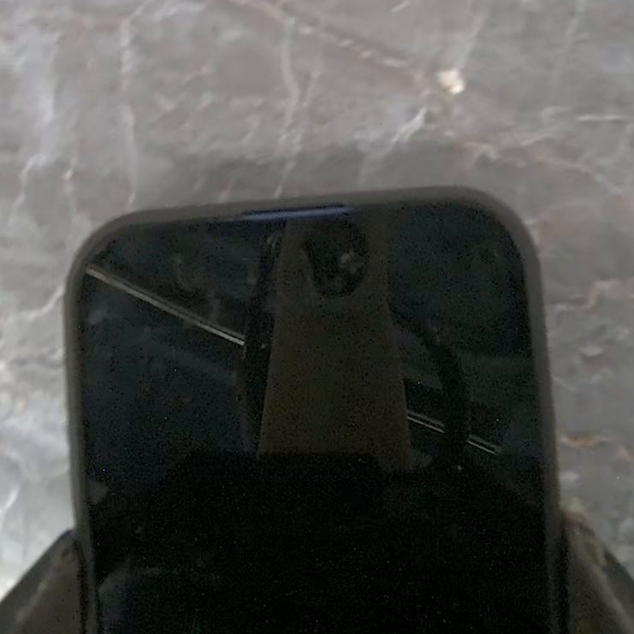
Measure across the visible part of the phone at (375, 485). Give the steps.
Real span ≈ 6.7 cm
Edges: (75, 505), (555, 474)
Span in the image = √((555 − 75)² + (505 − 474)²) = 481 px
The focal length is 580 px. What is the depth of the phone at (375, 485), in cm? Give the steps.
Depth = focal length × real span ÷ span in the image = 580 × 6.7 ÷ 481 = 8.1 cm
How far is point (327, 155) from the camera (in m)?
0.090
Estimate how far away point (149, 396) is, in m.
0.081
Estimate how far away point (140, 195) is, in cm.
9.2
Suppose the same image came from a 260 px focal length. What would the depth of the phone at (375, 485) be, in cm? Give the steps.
Depth = focal length × real span ÷ span in the image = 260 × 6.7 ÷ 481 = 3.6 cm
